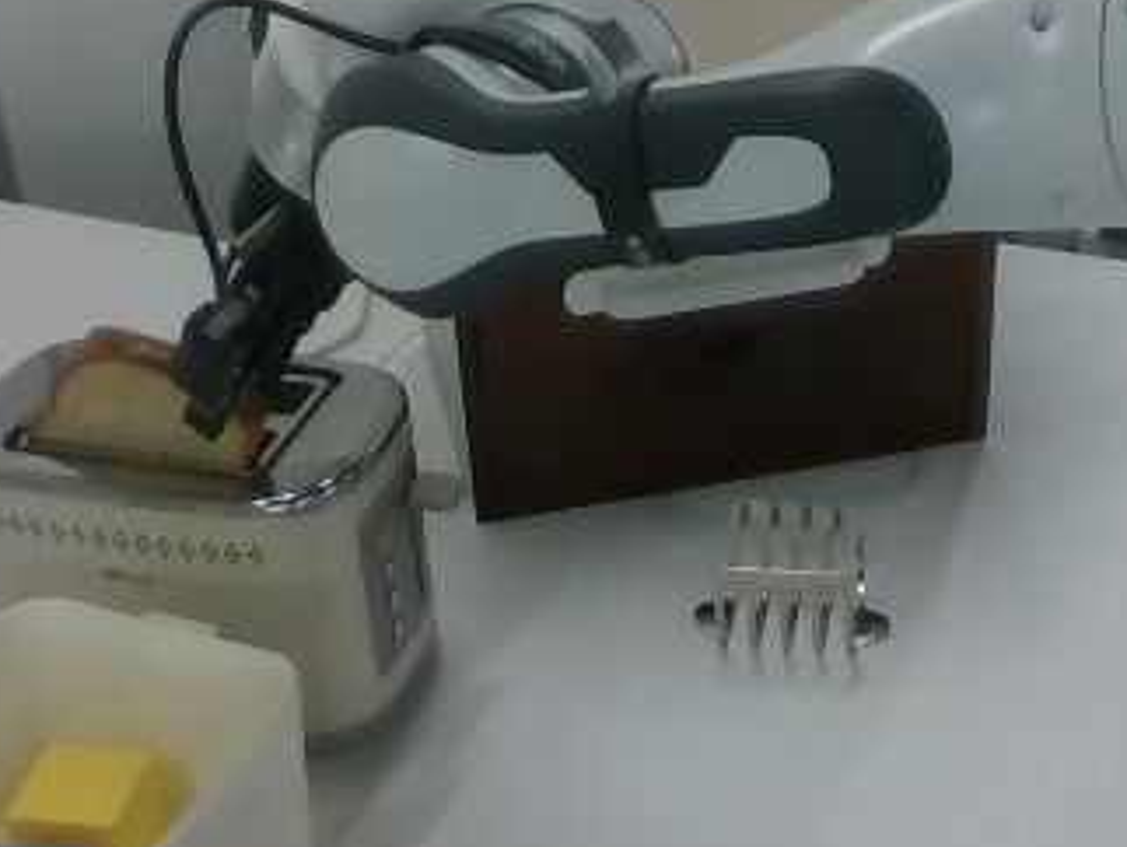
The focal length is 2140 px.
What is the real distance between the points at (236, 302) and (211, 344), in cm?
2.5
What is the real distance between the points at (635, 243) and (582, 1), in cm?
13.7
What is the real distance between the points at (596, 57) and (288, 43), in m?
0.151
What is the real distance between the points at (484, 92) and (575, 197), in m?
0.060
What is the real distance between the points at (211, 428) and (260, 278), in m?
0.115
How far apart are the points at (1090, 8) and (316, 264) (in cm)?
40.6
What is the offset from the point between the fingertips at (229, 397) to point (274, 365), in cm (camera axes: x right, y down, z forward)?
2.3, -1.6, 0.6
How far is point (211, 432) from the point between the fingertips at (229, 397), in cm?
3.1
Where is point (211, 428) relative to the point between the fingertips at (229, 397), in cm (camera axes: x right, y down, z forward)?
-0.5, 1.7, -2.6
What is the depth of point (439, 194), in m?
0.779
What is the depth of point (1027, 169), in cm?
70.4
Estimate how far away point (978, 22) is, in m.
0.697
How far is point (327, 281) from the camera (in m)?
0.987
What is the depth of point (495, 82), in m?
0.795
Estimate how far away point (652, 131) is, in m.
0.735
